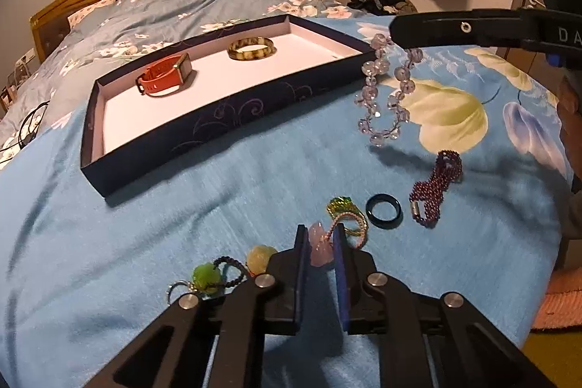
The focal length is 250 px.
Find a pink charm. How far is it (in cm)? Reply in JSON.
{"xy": [321, 248], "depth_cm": 12.5}
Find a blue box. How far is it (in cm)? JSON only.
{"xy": [219, 118], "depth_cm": 17.3}
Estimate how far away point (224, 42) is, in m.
0.297
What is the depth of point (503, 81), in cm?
31.2
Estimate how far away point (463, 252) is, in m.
0.129
